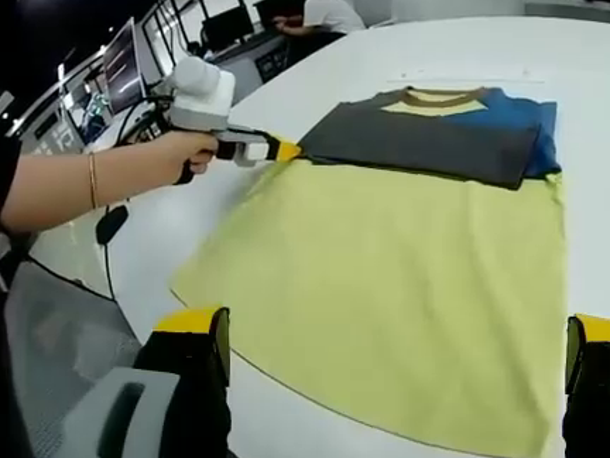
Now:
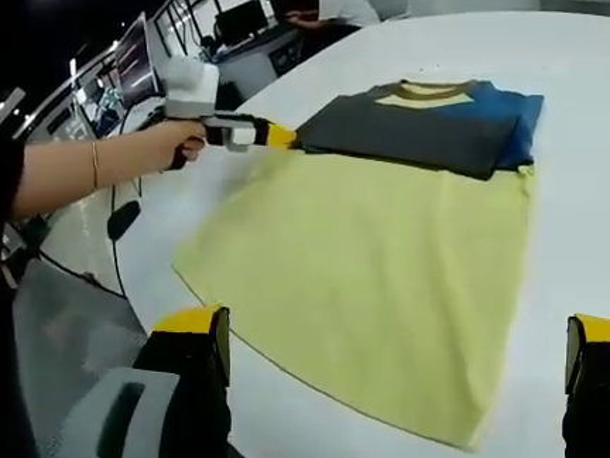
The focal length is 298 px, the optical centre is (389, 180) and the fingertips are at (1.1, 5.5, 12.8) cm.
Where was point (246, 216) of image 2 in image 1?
[250, 226]
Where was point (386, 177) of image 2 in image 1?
[406, 188]
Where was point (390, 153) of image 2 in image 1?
[408, 163]
